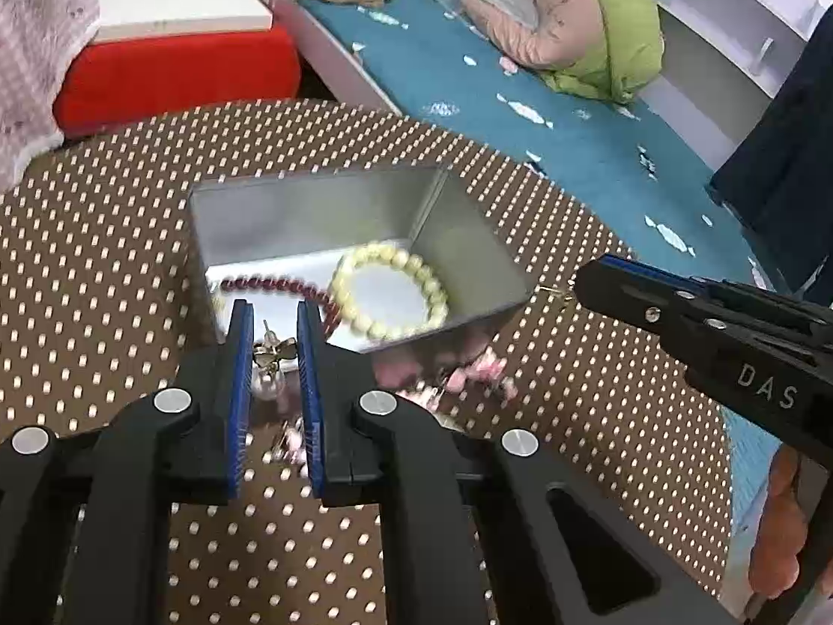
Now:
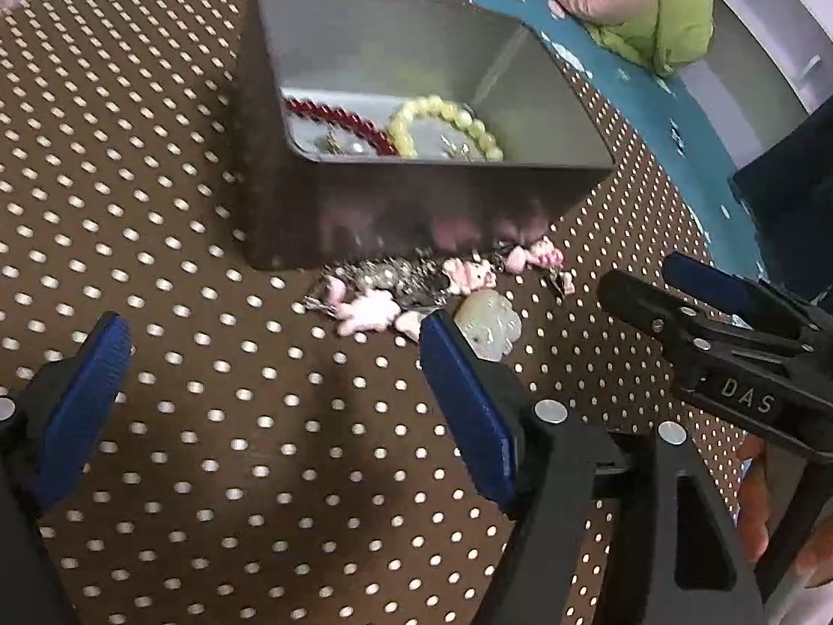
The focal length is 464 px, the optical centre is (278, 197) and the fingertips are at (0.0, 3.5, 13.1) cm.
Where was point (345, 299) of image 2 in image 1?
[305, 445]
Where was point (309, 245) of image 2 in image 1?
[268, 409]
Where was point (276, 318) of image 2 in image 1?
[250, 467]
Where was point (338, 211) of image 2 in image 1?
[289, 380]
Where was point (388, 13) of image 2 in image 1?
[315, 187]
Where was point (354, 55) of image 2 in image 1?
[294, 220]
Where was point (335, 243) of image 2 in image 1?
[290, 404]
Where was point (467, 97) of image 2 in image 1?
[404, 232]
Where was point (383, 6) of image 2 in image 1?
[309, 183]
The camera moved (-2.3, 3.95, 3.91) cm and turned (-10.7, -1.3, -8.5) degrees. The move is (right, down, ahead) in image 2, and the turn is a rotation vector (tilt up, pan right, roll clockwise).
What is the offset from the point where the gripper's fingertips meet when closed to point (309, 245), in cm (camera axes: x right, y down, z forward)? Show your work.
Match in image 1: (268, 409)
Lens distortion: too large to triangulate
Depth by eye ≈ 16.1 cm
Right of the camera = (x - centre x) * depth / focal length = (309 - 278) * 16.1 / 464 = 1.1 cm
Down from the camera = (y - centre y) * depth / focal length = (245 - 197) * 16.1 / 464 = 1.7 cm
From the fingertips = (right, down, depth) - fingertips = (1.1, 1.7, 16.1) - (0.0, 3.5, 13.1) = (1.1, -1.8, 3.0) cm
Is that point where the fingertips would close? no
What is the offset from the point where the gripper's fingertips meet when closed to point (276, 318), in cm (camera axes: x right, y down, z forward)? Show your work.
Match in image 1: (250, 467)
Lens distortion: too large to triangulate
Depth by eye ≈ 16.4 cm
Right of the camera = (x - centre x) * depth / focal length = (276 - 278) * 16.4 / 464 = -0.1 cm
Down from the camera = (y - centre y) * depth / focal length = (318 - 197) * 16.4 / 464 = 4.3 cm
From the fingertips = (right, down, depth) - fingertips = (-0.1, 4.3, 16.4) - (0.0, 3.5, 13.1) = (-0.1, 0.8, 3.3) cm
Is that point where the fingertips would close? no
